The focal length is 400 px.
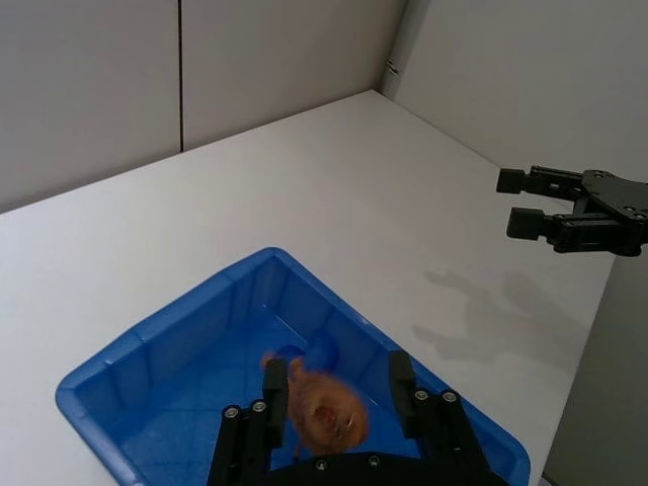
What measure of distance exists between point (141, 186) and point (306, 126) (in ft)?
0.893

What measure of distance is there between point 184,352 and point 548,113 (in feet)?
2.030

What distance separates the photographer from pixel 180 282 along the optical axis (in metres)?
0.358

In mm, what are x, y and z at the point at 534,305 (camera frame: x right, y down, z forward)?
(242, 79, 460)

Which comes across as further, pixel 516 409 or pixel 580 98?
pixel 580 98

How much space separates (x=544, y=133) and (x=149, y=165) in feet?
1.914

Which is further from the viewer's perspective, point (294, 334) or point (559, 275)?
point (559, 275)

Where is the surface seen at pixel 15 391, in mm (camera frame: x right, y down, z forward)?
(-209, 104, 266)

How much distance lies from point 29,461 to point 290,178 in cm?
36.3

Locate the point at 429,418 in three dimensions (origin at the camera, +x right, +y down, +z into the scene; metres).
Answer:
(0.039, 0.068, 0.148)

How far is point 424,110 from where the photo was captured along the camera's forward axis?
2.411 feet

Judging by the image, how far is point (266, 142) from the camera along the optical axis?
0.544 metres

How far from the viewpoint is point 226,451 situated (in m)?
0.141

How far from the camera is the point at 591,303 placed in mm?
488

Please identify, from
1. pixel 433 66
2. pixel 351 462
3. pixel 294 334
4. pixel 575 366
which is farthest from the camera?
pixel 433 66

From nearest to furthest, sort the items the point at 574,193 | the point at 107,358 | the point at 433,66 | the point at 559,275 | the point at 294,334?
the point at 107,358, the point at 574,193, the point at 294,334, the point at 559,275, the point at 433,66

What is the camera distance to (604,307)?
656 mm

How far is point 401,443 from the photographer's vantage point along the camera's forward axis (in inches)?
12.12

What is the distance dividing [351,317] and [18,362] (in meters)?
0.237

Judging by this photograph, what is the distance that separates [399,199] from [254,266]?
291 millimetres

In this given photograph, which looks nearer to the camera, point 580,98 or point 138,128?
point 138,128

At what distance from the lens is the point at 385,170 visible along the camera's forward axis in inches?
22.96

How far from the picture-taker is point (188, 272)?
0.367 m
